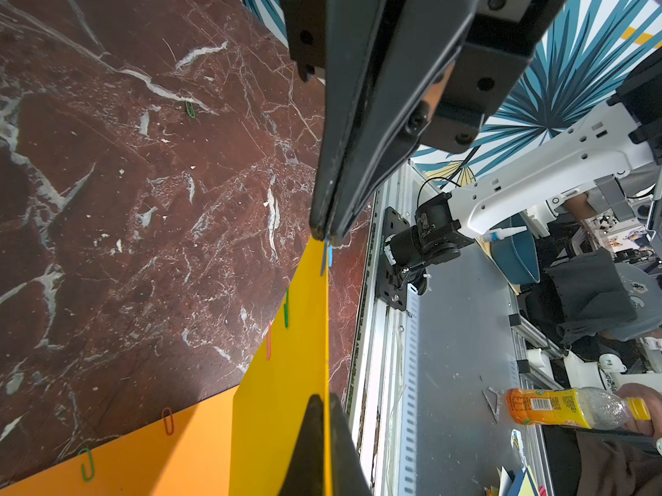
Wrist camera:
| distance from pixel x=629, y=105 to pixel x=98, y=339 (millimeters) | 546 |
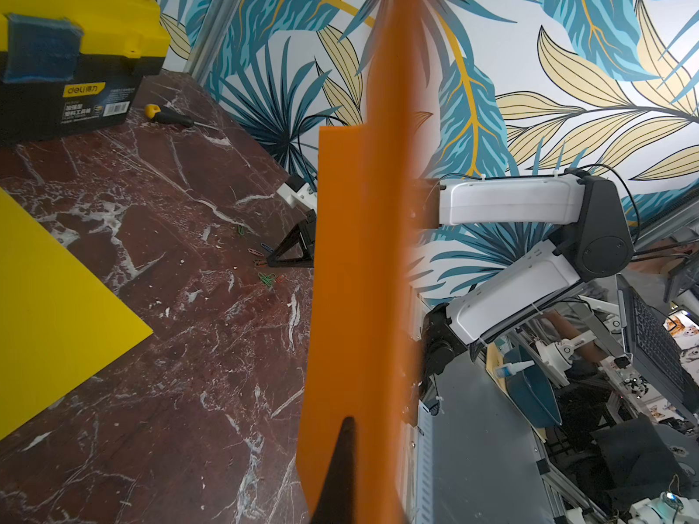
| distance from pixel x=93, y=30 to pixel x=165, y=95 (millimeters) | 327 |
